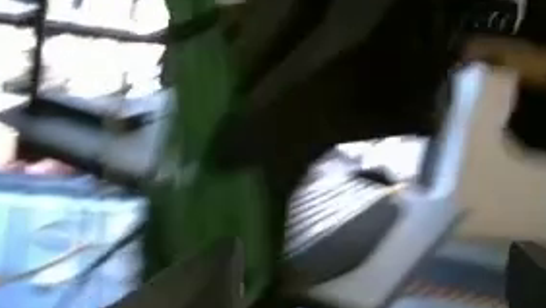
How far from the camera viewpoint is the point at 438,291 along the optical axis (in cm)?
280.8

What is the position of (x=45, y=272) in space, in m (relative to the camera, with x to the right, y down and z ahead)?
(-0.890, 0.465, 2.517)

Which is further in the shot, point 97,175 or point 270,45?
point 97,175

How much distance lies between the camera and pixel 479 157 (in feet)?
11.112

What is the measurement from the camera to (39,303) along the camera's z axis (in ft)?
7.569

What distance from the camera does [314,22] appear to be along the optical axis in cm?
21.0

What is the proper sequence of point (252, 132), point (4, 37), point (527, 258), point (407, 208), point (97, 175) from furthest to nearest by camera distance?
point (4, 37) → point (407, 208) → point (97, 175) → point (252, 132) → point (527, 258)

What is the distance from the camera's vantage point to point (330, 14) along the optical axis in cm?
19.0

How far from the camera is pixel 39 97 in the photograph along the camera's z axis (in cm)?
120.1

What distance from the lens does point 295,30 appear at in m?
0.201

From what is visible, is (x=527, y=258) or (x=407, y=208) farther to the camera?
(x=407, y=208)

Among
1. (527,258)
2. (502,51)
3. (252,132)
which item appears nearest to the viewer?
(527,258)

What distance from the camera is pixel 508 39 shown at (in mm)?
192

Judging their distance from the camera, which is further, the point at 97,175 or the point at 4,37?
the point at 4,37

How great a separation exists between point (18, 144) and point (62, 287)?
4.758 feet

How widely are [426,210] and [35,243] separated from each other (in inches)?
77.31

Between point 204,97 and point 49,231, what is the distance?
288.7 centimetres

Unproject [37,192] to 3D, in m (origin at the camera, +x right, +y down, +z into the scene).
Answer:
(-1.178, 0.195, 3.229)

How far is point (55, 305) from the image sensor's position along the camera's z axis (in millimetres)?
2322

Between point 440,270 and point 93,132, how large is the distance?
7.498 ft

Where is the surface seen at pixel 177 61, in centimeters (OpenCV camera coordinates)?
(-2.6, -2.5, 17.2)

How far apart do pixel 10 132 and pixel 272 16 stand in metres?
1.042

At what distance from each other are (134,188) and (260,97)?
33.98 inches
